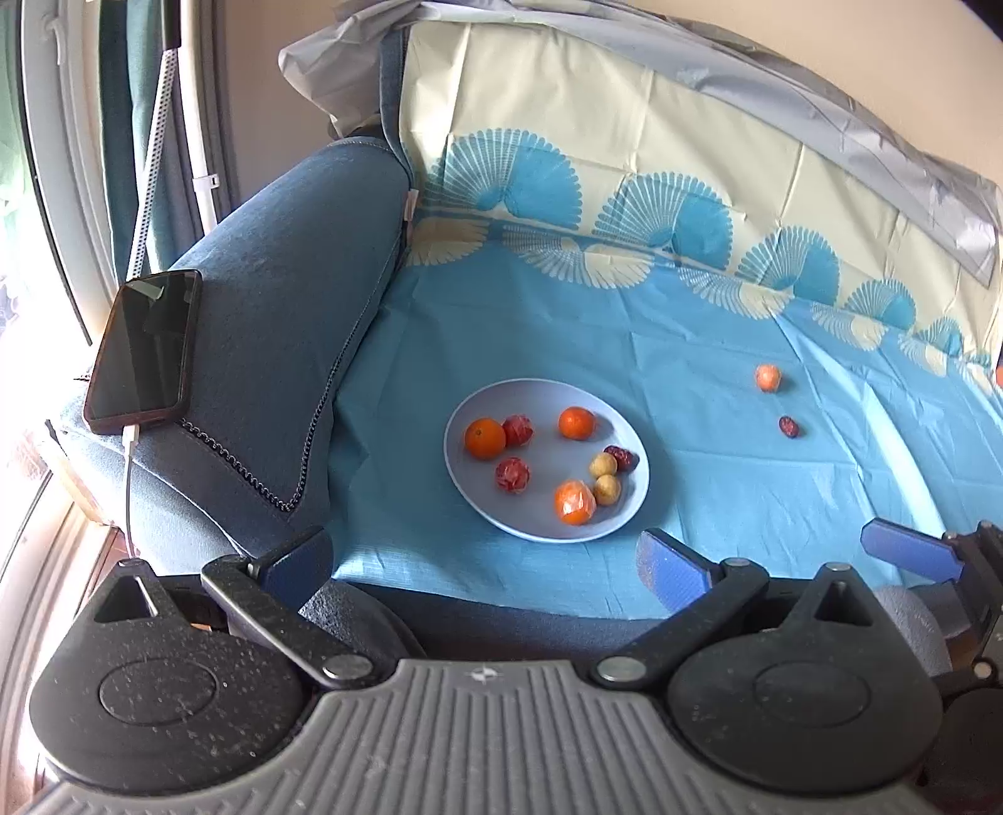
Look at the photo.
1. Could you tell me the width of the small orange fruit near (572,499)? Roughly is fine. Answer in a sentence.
The small orange fruit near (572,499) has a width of 4 cm.
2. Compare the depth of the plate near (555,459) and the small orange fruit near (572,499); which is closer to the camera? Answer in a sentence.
Between the small orange fruit near (572,499) and the plate near (555,459), the nearer to the camera turns out to be the small orange fruit.
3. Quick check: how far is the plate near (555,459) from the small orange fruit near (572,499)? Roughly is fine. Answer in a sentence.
The straight-line distance between the plate near (555,459) and the small orange fruit near (572,499) is 7 cm.
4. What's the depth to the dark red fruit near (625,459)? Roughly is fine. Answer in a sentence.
In this image, the depth of the dark red fruit near (625,459) is roughly 43 cm.
